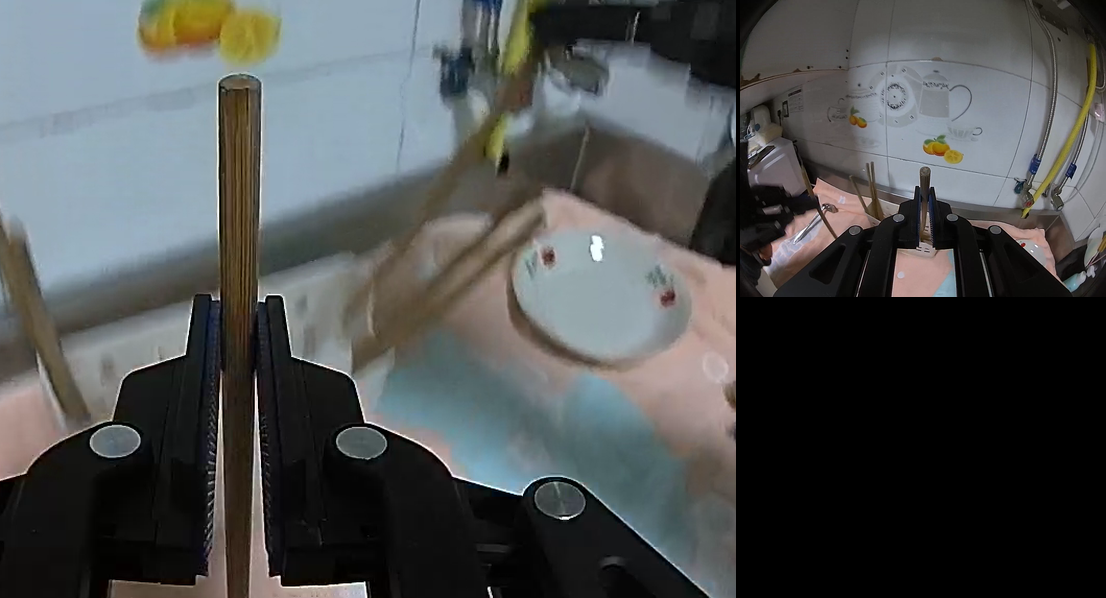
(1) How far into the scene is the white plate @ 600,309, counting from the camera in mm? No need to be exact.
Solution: about 600 mm
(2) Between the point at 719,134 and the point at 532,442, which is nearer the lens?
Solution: the point at 532,442
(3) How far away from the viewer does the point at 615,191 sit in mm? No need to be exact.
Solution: about 727 mm
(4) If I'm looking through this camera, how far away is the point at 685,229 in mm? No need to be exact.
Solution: about 671 mm
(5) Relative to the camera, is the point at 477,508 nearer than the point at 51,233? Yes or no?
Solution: yes
